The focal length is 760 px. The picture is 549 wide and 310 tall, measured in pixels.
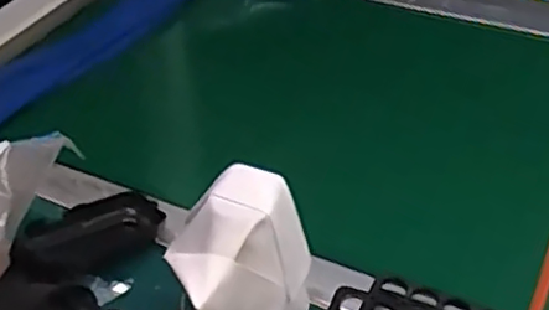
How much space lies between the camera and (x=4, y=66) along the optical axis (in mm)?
848

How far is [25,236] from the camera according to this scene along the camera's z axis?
0.587 meters

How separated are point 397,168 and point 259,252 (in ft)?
2.120

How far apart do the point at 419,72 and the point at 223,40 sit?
0.265 m

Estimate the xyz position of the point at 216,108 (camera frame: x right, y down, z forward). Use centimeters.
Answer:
(-8.3, -6.6, 107.4)

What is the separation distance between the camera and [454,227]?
1.099 meters

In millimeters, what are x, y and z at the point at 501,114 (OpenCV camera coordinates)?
(295, -52, 981)

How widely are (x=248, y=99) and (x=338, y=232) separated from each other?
0.259 metres

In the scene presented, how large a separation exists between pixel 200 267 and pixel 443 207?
676mm

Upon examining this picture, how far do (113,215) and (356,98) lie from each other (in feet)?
1.726

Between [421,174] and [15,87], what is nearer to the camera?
[15,87]

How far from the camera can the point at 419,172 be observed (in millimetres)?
1092

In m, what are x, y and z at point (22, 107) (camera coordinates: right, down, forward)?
(-0.262, -0.050, 0.785)

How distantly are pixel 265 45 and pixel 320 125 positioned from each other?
158 millimetres

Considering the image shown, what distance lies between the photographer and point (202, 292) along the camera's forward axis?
468 millimetres

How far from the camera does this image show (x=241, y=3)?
0.968 meters

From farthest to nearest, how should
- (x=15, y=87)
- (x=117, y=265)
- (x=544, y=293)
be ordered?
(x=15, y=87) → (x=117, y=265) → (x=544, y=293)

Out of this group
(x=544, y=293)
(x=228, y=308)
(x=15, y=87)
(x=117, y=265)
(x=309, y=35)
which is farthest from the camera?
(x=309, y=35)

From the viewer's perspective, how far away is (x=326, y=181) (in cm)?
114.3

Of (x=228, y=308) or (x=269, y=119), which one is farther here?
(x=269, y=119)

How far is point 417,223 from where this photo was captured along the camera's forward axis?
112.8 cm

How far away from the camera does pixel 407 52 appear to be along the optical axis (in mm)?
993

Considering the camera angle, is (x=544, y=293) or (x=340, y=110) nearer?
(x=544, y=293)
